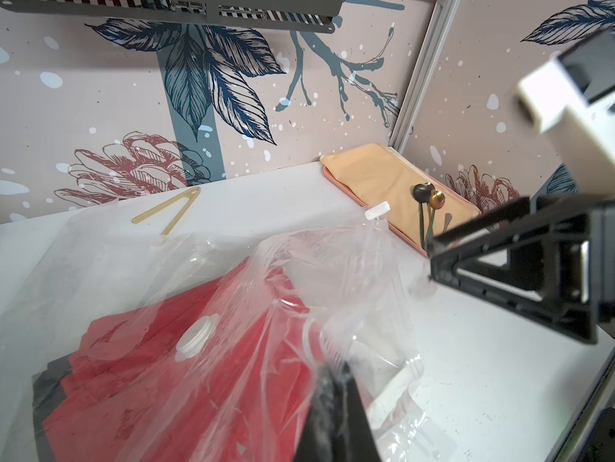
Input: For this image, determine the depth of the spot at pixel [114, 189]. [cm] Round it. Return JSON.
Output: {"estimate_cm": 59}
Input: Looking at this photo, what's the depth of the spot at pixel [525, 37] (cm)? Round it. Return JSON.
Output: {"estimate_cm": 52}
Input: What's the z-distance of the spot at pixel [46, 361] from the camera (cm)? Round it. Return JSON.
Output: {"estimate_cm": 38}
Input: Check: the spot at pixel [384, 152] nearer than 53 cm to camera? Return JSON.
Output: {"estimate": false}
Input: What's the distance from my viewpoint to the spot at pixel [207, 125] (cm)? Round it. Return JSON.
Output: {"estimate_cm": 60}
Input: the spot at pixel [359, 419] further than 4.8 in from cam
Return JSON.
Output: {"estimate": false}
